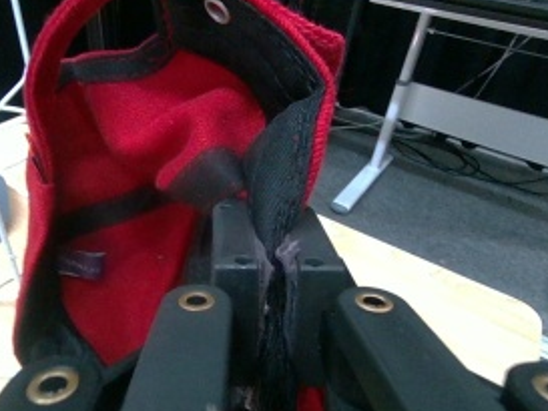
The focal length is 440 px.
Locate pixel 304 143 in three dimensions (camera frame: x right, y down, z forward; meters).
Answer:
(0.006, -0.013, 0.097)

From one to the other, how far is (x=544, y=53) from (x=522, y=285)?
865 mm

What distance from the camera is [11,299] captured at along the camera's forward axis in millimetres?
410

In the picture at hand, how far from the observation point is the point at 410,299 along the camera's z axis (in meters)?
0.503

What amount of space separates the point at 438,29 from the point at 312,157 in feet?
6.205

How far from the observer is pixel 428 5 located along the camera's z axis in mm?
1010

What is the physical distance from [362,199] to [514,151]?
1.729 feet

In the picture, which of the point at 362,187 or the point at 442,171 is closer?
the point at 362,187

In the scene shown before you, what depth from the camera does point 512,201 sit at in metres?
1.863

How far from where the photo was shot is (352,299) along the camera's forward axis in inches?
2.89

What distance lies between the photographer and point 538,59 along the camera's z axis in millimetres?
1741

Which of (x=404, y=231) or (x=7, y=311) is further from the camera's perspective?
(x=404, y=231)

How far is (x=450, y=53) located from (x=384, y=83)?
1.208 feet

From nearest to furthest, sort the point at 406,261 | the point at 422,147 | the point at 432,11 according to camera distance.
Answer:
the point at 406,261 → the point at 432,11 → the point at 422,147

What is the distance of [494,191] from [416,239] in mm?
542

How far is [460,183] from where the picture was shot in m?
1.920

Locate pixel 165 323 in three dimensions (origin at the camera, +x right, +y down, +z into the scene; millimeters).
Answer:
(-16, 18, 64)

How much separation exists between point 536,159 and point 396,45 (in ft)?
2.578

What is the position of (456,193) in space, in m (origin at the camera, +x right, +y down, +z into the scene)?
(0.719, -0.047, 1.851)

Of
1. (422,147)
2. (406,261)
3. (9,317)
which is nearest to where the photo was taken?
(9,317)

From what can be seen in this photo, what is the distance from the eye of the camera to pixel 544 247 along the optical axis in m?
1.647

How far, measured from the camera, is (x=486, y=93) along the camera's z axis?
187.0 cm
